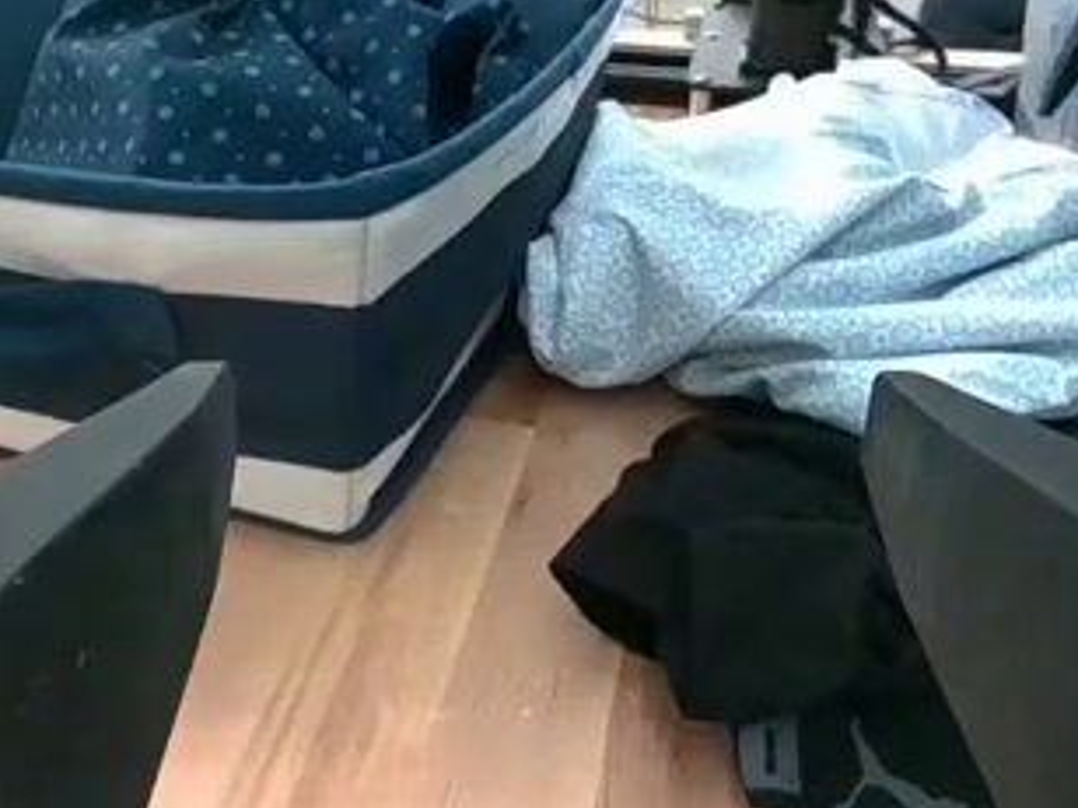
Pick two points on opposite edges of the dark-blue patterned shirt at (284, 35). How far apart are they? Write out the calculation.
True size ≈ 16.4 cm
Opposite edges: (60, 8), (512, 63)
Size in pixels = √((512 − 60)² + (63 − 8)²) = 455 px
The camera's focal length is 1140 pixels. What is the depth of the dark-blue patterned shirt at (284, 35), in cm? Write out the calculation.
Distance from the camera = focal length × true size ÷ size in pixels = 1140 × 16.4 ÷ 455 = 41.1 cm
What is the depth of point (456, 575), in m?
0.345
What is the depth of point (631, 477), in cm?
35.8
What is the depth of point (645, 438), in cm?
41.0
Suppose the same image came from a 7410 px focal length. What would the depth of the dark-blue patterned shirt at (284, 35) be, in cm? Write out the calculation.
Distance from the camera = focal length × true size ÷ size in pixels = 7410 × 16.4 ÷ 455 = 267.1 cm
